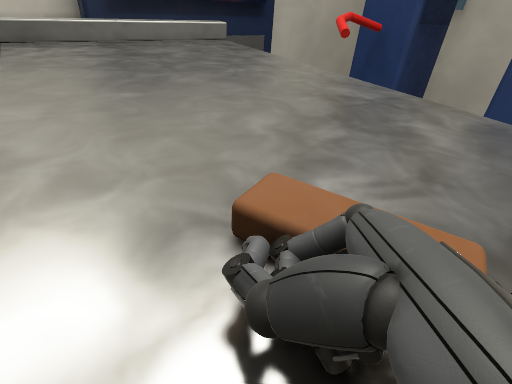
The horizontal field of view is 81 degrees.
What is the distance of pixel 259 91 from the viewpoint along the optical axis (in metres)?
0.472

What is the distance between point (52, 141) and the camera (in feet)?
0.928

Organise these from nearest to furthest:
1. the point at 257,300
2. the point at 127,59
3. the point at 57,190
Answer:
the point at 257,300, the point at 57,190, the point at 127,59

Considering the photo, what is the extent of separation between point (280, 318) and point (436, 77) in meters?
4.368

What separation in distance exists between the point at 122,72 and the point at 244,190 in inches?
16.70

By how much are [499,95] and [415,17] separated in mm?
793

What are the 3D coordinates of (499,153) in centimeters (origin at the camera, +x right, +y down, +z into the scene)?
(26.3, -4.2, 32.1)

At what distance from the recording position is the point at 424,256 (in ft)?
0.247

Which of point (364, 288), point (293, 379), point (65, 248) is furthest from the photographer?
point (65, 248)

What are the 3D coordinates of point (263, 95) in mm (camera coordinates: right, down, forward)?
(11, -147, 454)

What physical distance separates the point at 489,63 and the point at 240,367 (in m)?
4.145

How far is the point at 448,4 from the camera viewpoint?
7.206ft

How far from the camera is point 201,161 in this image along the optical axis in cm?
26.7

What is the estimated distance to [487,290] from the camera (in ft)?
0.210

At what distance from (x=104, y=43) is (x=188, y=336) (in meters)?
0.859

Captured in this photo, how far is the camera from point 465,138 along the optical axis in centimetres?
35.2

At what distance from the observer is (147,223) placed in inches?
7.58

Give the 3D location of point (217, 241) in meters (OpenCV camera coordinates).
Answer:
(-0.024, 0.030, 0.182)

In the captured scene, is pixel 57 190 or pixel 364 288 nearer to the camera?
pixel 364 288

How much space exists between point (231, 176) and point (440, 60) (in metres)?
4.227

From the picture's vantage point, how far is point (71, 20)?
737mm

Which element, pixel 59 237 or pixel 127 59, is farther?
pixel 127 59

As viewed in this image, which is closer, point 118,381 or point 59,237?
point 118,381
